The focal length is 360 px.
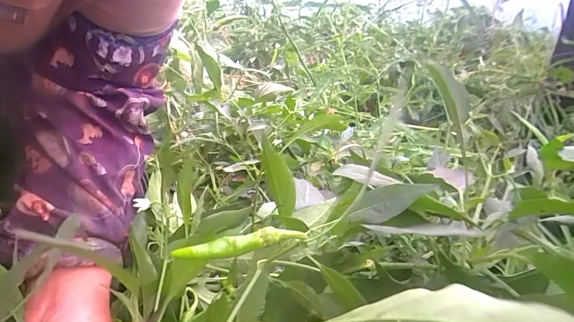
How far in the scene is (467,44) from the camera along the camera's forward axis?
1.06 metres

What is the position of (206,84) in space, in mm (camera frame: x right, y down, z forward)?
(-150, -142, 670)

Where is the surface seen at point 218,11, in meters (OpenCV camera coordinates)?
(-0.124, -0.271, 0.656)

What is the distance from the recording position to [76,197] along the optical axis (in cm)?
27.7

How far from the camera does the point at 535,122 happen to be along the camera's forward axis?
77.1 cm

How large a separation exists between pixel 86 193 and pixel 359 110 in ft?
1.45

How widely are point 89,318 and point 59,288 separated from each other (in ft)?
0.11

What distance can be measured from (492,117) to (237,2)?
672mm

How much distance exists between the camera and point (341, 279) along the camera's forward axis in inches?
6.08

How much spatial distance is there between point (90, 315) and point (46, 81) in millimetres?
188

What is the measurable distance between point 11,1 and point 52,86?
0.296 feet

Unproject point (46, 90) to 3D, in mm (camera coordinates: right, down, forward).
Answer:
(-197, -57, 295)

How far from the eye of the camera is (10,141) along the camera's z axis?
0.47 m

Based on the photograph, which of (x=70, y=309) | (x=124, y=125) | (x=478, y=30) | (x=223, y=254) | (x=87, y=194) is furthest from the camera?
(x=478, y=30)

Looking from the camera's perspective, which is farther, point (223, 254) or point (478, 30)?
point (478, 30)

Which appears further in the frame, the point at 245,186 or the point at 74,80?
the point at 245,186

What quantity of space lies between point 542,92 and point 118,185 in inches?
32.75

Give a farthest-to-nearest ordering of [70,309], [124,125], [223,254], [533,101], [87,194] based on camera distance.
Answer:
1. [533,101]
2. [124,125]
3. [87,194]
4. [70,309]
5. [223,254]

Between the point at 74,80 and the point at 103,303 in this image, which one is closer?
the point at 103,303

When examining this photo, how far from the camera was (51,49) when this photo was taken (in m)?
0.29

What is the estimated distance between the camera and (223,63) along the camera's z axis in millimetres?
657

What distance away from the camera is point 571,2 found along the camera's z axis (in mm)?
918

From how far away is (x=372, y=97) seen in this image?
1.890ft
